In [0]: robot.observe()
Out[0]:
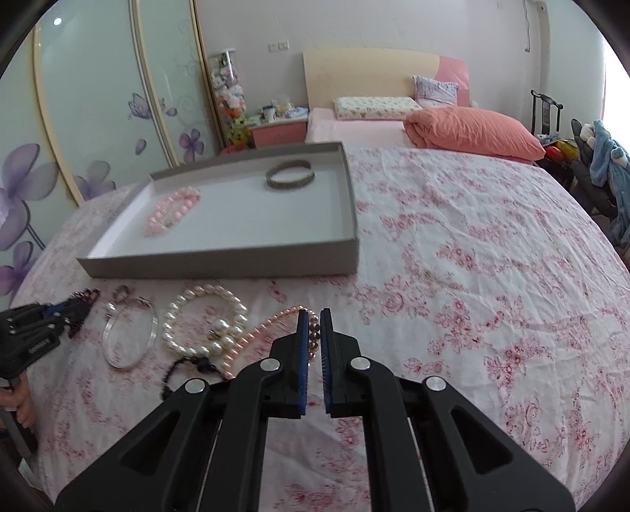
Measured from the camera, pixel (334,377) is 6.8 cm away.
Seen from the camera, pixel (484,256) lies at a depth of 17.5 cm.
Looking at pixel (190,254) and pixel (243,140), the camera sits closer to pixel (190,254).
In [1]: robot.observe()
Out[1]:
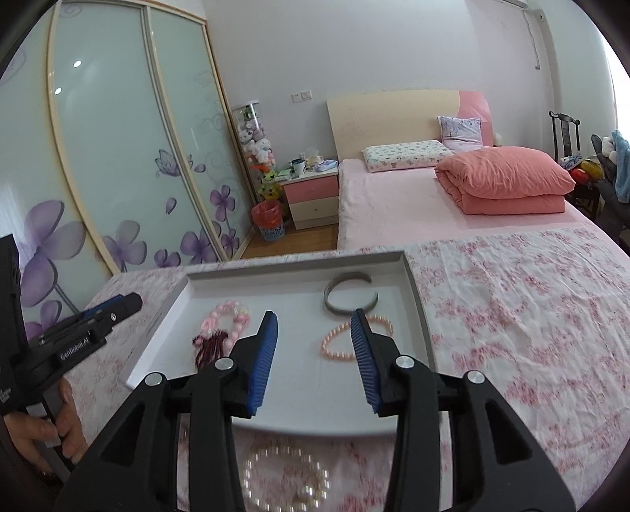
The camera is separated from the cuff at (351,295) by 27.9 cm.
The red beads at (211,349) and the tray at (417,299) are 22.1 cm apart.
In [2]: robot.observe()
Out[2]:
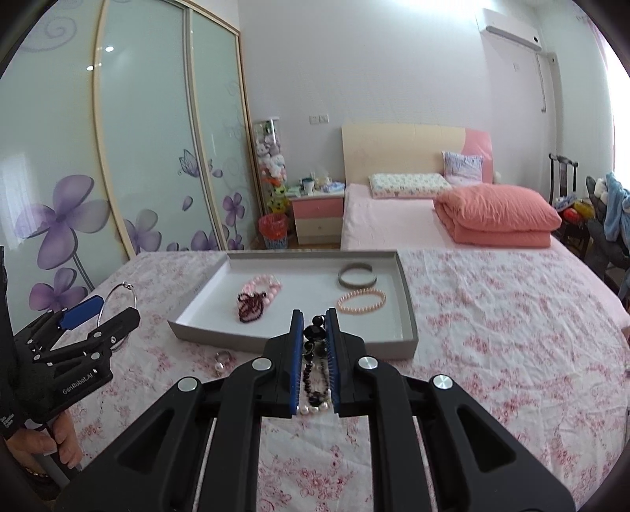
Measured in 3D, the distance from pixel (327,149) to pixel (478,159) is 143.7 cm.
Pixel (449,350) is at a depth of 24.1 cm.
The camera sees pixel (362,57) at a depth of 162.1 cm.
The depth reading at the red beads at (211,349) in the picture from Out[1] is 23.3 cm.
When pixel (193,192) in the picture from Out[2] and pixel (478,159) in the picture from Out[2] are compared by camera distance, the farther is pixel (478,159) in the picture from Out[2].
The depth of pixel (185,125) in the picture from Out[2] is 124.6 cm.
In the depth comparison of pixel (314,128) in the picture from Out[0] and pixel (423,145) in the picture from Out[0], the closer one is pixel (423,145) in the picture from Out[0].
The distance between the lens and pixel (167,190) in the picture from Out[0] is 33.4 cm.
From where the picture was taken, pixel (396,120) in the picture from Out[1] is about 170.7 cm away.
